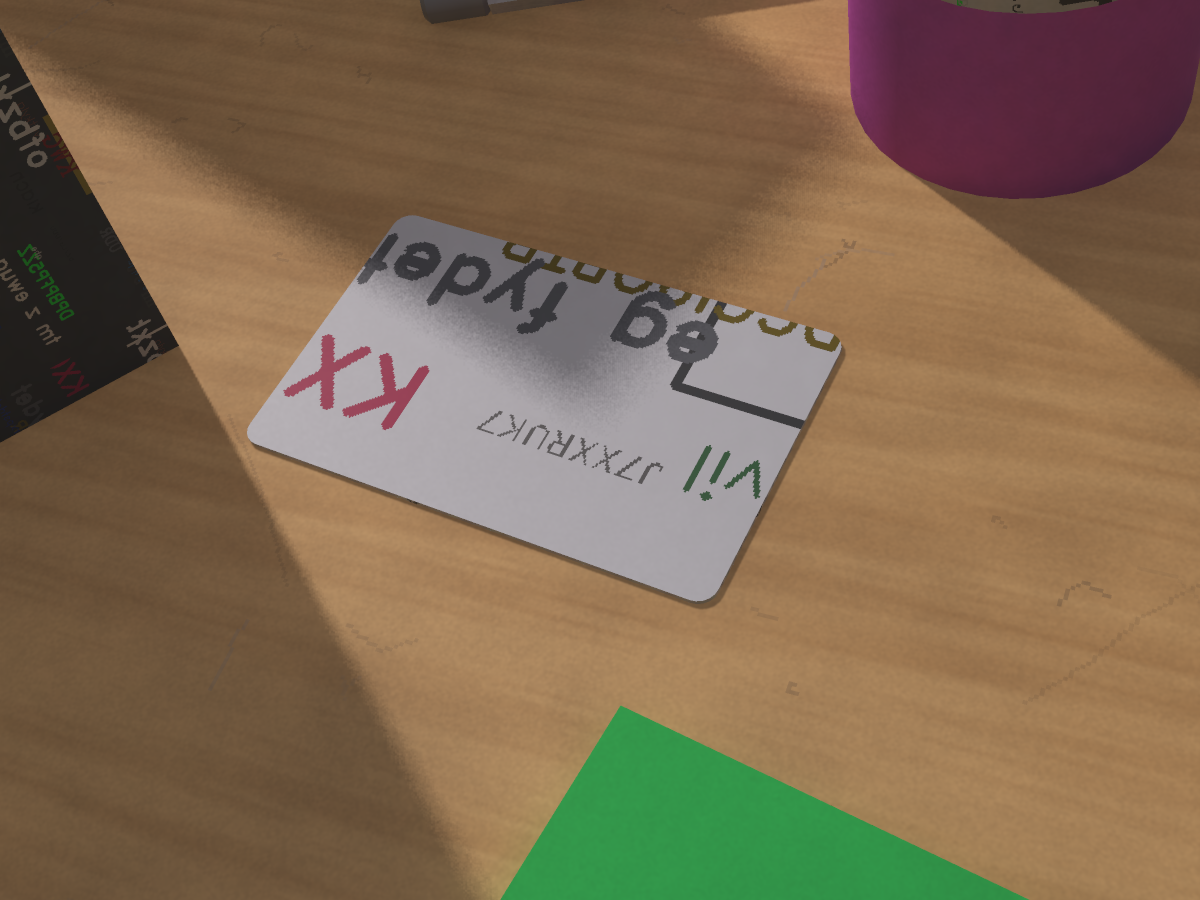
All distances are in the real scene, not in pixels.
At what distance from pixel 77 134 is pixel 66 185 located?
3.08 inches

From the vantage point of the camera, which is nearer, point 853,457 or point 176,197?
point 853,457

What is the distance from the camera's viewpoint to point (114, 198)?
12.28 inches

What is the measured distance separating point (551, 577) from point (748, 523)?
31 millimetres

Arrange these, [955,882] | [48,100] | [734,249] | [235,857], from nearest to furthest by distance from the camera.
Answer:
[955,882], [235,857], [734,249], [48,100]

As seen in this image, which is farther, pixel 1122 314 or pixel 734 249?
pixel 734 249

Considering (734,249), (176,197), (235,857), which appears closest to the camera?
(235,857)

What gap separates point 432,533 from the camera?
0.26 metres

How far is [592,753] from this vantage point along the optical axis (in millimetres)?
226

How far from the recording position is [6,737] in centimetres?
24.6

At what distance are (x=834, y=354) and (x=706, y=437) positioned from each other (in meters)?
0.03

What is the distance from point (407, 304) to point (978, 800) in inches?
5.06

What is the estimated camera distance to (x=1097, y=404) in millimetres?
252

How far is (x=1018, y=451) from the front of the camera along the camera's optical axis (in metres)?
0.25

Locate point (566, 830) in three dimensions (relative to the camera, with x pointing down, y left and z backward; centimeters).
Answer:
(5.1, 0.4, -22.0)

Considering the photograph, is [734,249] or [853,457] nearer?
[853,457]

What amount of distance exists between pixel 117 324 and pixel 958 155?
5.68 inches

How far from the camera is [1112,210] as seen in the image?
0.27m

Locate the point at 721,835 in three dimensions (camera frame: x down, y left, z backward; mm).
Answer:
(51, -16, -216)

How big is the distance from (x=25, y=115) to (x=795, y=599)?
0.438ft

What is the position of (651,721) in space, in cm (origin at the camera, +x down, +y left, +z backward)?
(3.8, -0.7, -22.8)

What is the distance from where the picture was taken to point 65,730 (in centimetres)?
24.5

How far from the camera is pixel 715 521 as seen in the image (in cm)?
24.9
